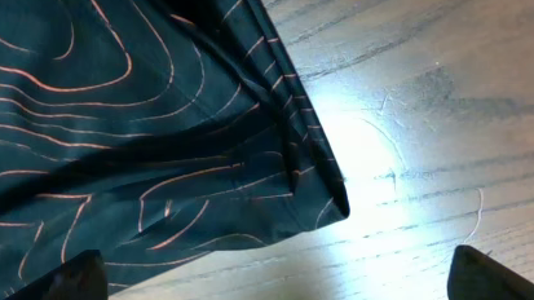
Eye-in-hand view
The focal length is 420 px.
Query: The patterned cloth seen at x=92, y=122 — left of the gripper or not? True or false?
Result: true
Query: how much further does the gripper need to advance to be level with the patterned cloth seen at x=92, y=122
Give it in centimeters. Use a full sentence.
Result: In the pointing direction, the distance still to close between the jaws and the patterned cloth seen at x=92, y=122 is 7.8cm.
